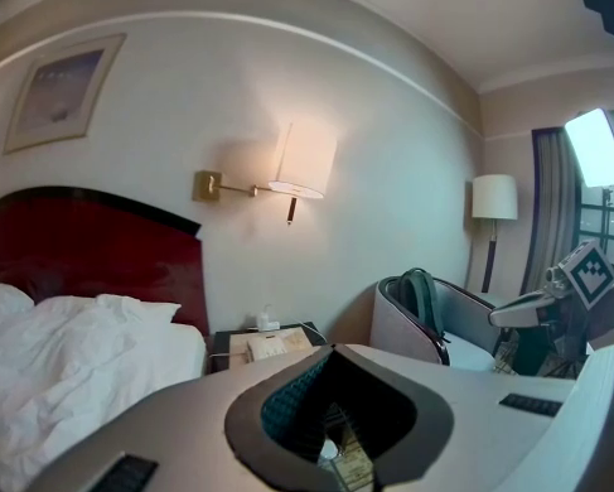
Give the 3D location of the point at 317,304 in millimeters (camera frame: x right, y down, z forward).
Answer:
(53, 334, 1058)

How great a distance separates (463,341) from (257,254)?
1370 mm

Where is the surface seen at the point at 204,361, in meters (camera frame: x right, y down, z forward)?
(-0.441, 0.481, 0.698)

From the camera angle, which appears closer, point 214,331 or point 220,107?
point 220,107

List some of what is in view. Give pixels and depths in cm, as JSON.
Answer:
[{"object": "backpack", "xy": [419, 297], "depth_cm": 94.6}]

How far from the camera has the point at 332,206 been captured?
1003mm

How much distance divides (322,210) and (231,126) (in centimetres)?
59.6

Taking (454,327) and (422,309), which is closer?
(422,309)

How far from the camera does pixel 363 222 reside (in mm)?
1083

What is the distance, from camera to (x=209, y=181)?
0.776 metres

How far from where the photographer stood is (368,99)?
0.979 metres

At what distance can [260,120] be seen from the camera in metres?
0.815

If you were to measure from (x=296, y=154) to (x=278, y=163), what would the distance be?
8.3 centimetres

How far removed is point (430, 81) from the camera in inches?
44.77

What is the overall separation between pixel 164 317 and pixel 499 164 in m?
3.017

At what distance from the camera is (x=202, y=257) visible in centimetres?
82.5

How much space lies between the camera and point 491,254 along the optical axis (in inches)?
51.87
